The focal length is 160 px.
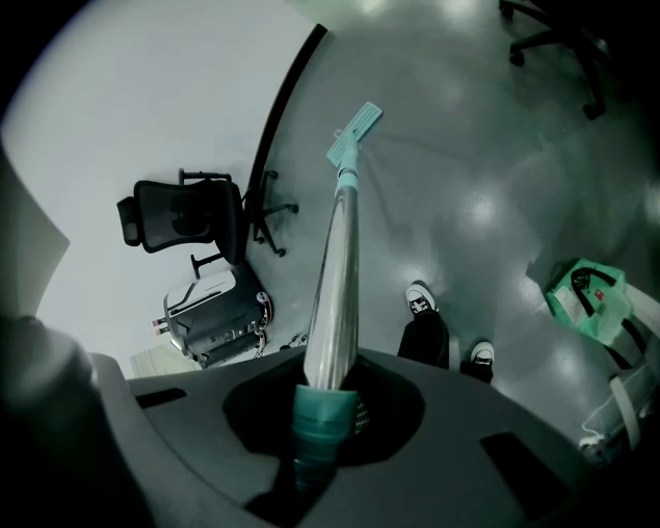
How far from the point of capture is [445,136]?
429 mm

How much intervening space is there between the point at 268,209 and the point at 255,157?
528 mm

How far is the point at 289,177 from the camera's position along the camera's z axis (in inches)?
40.80

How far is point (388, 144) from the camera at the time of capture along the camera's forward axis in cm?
58.4

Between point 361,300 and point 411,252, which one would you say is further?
point 361,300

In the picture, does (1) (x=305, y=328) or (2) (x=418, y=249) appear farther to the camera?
(1) (x=305, y=328)

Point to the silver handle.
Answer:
(336, 260)

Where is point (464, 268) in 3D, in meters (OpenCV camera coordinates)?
(0.526, 0.017, 0.506)

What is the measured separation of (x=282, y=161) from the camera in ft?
3.450

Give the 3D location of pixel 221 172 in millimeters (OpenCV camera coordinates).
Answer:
(-858, -733, 1002)

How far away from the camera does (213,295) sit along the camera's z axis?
138.2 centimetres

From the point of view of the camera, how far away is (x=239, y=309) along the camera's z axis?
1446 mm

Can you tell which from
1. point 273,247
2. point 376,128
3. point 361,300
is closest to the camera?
point 376,128

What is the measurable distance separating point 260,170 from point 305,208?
2.192ft

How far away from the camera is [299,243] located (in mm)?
1113

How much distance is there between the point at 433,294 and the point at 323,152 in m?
0.949

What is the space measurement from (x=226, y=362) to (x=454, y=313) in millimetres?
2679

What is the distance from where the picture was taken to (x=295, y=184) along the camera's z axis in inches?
39.68

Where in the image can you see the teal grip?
[315,416]
